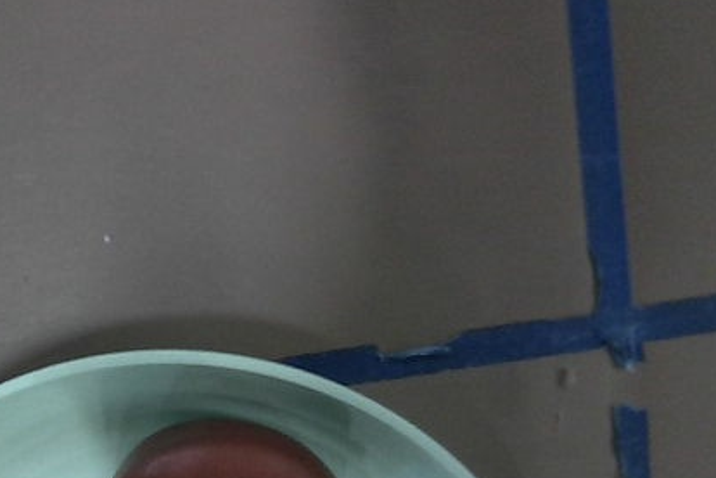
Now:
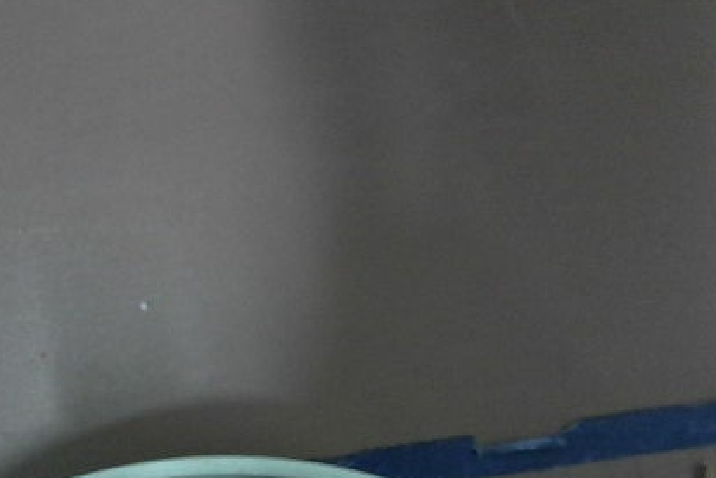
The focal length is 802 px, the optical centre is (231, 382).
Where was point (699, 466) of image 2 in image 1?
[562, 370]
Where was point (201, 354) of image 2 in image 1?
[155, 277]
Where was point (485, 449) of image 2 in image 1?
[386, 355]
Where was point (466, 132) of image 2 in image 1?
[366, 95]
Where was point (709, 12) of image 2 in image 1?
out of view
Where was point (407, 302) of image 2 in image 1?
[321, 234]
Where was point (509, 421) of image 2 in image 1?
[406, 333]
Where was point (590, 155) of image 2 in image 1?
[467, 114]
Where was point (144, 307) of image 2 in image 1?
[109, 239]
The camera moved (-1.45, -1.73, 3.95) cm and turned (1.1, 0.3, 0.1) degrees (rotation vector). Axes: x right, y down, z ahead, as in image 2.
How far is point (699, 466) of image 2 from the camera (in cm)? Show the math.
Match in image 1: (562, 370)
Lens distortion: small
With the camera's turn undone = (562, 370) rotated by (-1.1, -0.3, -0.1) degrees = (557, 385)
Shift in x = 557 - 699 = -142 px
Pixels from centre = 557 - 231 = 326 px
Depth = (focal length * move right - pixels from centre * move ahead) / shift = (802 * (-1.45) - 326 * 3.95) / (-142) = (-1162.9 - 1287.7) / (-142) = -2450.6 / (-142) = 17.3 cm
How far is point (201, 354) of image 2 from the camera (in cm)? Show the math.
Match in image 1: (155, 277)
Lens distortion: small
With the camera's turn undone = (155, 277) rotated by (-1.1, -0.3, -0.1) degrees = (151, 293)
Shift in y = 293 - 354 = -61 px
Pixels from centre = 293 - 382 = -89 px
Depth = (focal length * move down - pixels from centre * move ahead) / shift = (802 * (-1.73) - (-89) * 3.95) / (-61) = (-1387.46 - (-351.55)) / (-61) = -1035.91 / (-61) = 17.0 cm
